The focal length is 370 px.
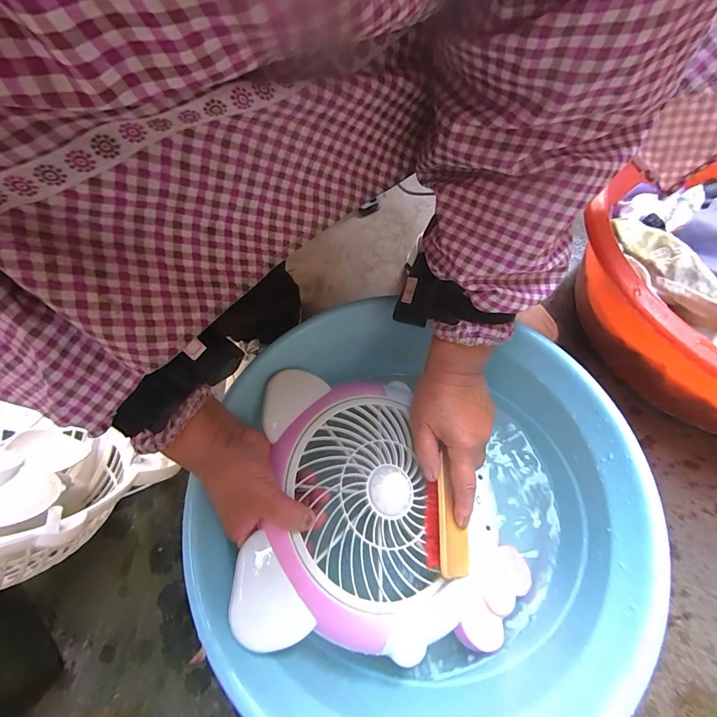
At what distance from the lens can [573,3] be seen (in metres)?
0.15

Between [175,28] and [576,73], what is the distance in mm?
175

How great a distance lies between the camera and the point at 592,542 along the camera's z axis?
1.090ft

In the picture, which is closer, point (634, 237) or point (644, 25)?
point (644, 25)

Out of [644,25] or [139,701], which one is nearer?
[644,25]

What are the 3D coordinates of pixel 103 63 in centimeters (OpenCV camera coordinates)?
(-8.3, -9.6, 11.9)

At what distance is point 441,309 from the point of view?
1.137 ft

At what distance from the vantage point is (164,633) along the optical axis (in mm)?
389

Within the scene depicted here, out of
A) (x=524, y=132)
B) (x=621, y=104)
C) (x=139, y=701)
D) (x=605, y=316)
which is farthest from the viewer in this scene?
(x=605, y=316)

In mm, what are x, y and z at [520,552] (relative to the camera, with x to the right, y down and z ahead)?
(171, 204, 385)

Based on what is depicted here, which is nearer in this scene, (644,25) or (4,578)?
(644,25)

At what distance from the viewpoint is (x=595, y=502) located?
34.0 cm

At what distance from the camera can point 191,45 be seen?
0.393ft

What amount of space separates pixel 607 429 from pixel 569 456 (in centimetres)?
5.6

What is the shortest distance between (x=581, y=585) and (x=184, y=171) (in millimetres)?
438

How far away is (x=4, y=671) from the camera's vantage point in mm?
316

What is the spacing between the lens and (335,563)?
1.010ft

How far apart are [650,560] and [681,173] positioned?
0.37 m

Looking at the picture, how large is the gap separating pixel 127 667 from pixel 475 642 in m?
0.35

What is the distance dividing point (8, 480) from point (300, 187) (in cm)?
37.4

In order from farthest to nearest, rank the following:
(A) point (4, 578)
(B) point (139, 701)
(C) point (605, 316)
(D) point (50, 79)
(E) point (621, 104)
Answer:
(C) point (605, 316) > (B) point (139, 701) > (A) point (4, 578) > (E) point (621, 104) > (D) point (50, 79)

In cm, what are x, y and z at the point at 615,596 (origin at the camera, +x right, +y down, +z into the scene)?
(20.5, 18.9, 29.1)

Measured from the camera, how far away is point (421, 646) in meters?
0.32
